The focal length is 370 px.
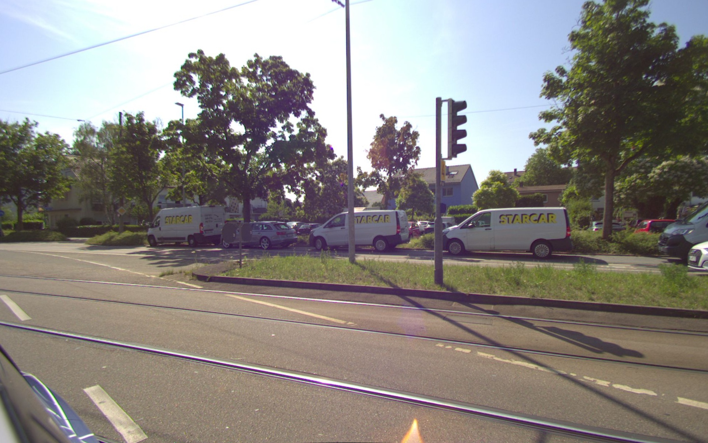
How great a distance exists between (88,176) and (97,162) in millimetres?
3257

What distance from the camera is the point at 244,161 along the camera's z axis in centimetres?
2615

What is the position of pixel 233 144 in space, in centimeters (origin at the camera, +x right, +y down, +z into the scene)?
(-755, -479, 2413)

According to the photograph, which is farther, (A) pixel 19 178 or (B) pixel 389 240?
(A) pixel 19 178

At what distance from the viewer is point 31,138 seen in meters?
41.2

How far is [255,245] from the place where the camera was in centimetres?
1998

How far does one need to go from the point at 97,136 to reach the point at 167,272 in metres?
38.2

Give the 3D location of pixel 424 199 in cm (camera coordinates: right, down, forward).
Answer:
(885, -238, 4278)

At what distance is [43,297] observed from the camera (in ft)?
24.5

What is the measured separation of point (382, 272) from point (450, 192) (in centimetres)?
6100

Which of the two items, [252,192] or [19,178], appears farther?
[19,178]

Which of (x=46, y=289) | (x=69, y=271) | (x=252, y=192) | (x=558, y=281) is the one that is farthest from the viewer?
(x=252, y=192)

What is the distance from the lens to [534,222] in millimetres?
13847

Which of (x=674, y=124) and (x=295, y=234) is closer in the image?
(x=674, y=124)

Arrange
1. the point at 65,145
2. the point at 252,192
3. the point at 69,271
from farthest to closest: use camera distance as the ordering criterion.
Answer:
the point at 65,145 → the point at 252,192 → the point at 69,271

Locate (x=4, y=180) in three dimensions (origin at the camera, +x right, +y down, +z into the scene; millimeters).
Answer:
(-36257, -4086, 38723)

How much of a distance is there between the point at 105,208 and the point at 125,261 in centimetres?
3366

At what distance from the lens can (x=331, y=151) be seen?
77.5ft

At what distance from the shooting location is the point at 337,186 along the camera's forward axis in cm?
4722

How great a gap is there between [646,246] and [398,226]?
376 inches

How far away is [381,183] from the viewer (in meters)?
20.0

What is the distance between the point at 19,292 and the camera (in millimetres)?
8182

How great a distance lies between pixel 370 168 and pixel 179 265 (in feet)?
38.2
